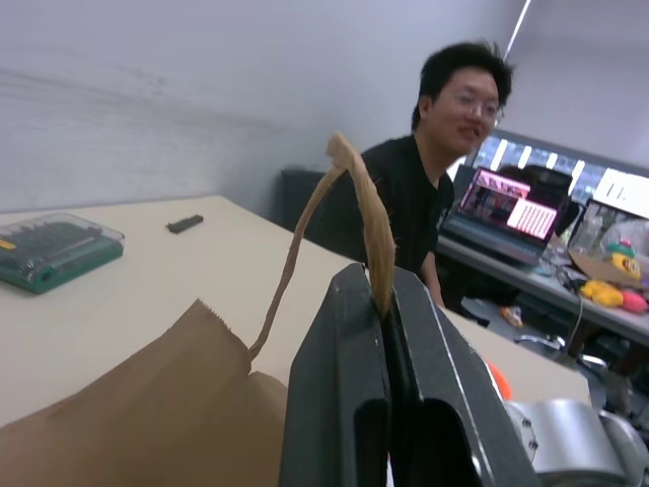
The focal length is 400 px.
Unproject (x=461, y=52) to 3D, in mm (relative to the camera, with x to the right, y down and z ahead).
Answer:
(307, -433, 883)

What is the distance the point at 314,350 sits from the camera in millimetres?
67

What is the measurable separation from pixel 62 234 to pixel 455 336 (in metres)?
0.610

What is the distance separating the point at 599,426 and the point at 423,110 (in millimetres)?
818

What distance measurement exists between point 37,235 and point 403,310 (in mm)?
601

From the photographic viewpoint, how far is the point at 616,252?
1.337 m

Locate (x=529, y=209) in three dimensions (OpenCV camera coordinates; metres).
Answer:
(0.693, -0.124, 1.342)

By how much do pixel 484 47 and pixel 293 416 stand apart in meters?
1.008

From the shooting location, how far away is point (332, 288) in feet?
0.252

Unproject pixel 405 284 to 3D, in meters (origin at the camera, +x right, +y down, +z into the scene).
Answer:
(0.015, 0.007, 0.077)

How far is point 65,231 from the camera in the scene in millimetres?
555

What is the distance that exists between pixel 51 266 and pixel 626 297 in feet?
4.396

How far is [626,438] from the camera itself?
242 mm

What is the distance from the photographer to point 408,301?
0.072 metres

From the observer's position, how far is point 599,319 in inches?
42.10

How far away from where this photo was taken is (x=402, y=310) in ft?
0.229

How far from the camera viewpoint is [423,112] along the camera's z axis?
93.9 cm

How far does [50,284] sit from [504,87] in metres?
0.942
